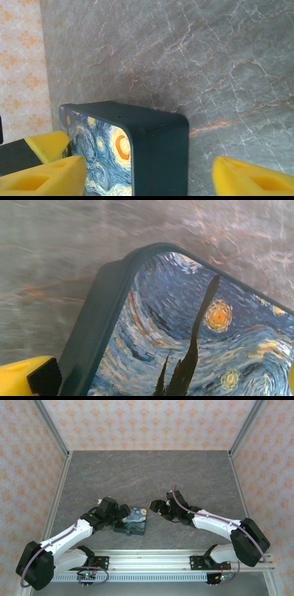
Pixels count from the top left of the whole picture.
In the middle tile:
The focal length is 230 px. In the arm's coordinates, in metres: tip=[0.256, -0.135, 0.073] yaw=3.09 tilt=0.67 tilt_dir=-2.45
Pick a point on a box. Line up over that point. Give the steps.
Box: at (220, 334)
Spot straight below the gripper: (173, 368)
Error right in the image: about 0.014 m
Error up in the image: about 0.015 m
Image right, in the arm's axes = (cos(yaw), sin(yaw)) = (cos(3.09), sin(3.09)) = (-0.999, 0.052)
Image up, in the arm's axes = (-sin(yaw), cos(yaw)) = (-0.052, -0.999)
Move = error right * image right + error up * image up = 0.014 * (-0.999, 0.052) + 0.015 * (-0.052, -0.999) = (-0.015, -0.014) m
Goal = tip + move = (0.256, -0.135) + (-0.015, -0.014) = (0.241, -0.149) m
Length of the move = sqrt((-0.015)^2 + (-0.014)^2) = 0.021 m
Lined up to begin with (within 0.02 m)? 0.021 >= 0.02, so no
